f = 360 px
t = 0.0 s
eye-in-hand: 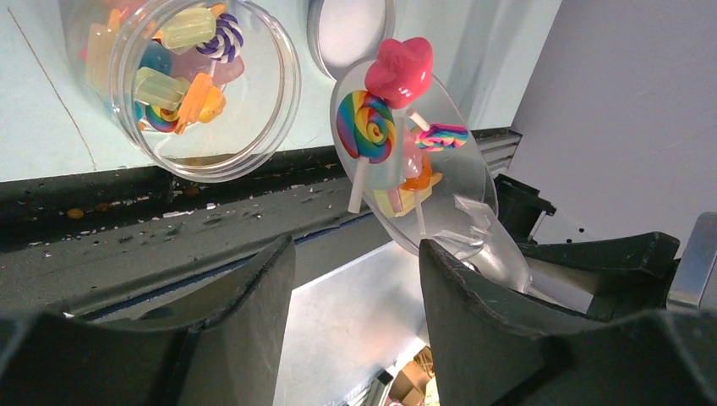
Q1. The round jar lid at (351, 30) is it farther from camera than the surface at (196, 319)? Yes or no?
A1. Yes.

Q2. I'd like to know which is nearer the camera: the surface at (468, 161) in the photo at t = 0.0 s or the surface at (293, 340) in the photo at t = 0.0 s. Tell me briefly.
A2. The surface at (468, 161) in the photo at t = 0.0 s is nearer the lens.

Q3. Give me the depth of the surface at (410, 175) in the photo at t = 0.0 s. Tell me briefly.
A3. Around 0.162 meters.

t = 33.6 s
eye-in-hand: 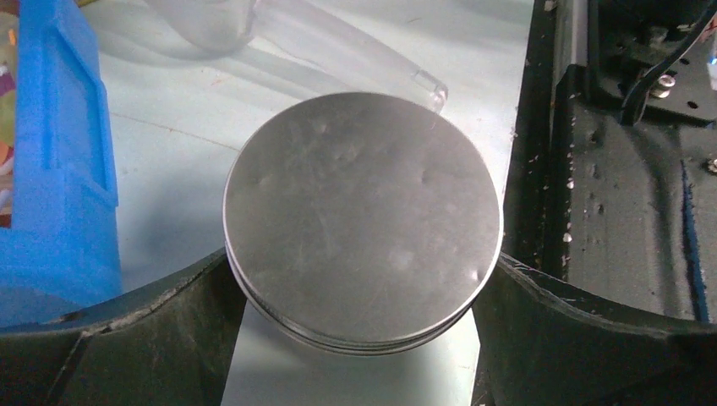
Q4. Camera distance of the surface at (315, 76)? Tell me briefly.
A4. Close to 0.222 meters.

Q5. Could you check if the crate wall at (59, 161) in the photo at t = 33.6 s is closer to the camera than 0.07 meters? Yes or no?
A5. No.

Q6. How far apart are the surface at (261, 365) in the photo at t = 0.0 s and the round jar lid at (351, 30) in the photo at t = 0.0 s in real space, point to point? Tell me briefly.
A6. Straight line: 0.251 meters.

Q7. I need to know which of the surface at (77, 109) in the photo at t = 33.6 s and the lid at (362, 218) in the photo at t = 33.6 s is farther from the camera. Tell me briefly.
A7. That would be the surface at (77, 109) in the photo at t = 33.6 s.

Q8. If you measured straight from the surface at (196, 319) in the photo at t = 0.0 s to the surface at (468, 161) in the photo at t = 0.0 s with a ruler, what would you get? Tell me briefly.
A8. I get 0.150 meters.

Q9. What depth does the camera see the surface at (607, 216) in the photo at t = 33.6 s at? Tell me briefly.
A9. Approximately 0.181 meters.

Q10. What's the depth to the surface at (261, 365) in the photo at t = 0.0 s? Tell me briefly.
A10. I'd say 0.100 meters.

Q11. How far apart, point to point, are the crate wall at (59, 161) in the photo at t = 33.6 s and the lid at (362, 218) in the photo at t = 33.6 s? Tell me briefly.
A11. approx 0.105 meters

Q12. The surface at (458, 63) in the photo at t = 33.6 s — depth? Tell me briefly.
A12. I'd say 0.236 meters.

